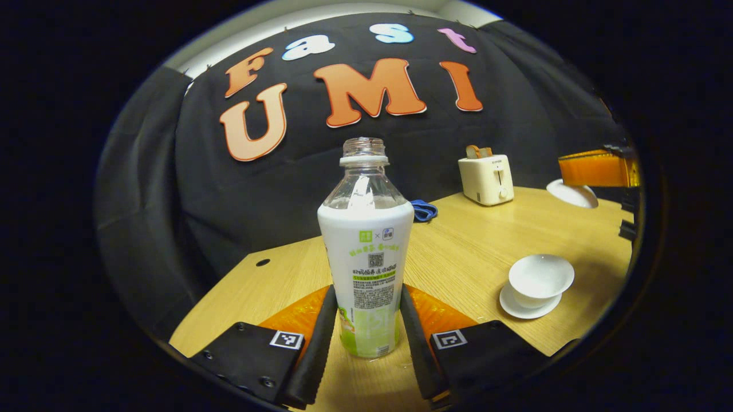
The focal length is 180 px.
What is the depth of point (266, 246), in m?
0.619
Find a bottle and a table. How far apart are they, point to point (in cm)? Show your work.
Bottle: at (366, 252), depth: about 9.0 cm
Table: at (475, 246), depth: about 28.4 cm
Difference in the image plane: about 20.6 cm
Depth difference = 28.4 - 9.0 = 19.4 cm
Total distance = sqrt(difference in the image plane^2 + depth difference^2) = sqrt(20.6^2 + 19.4^2) = 28.3 cm
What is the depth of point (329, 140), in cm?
52.9
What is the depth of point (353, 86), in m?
0.470
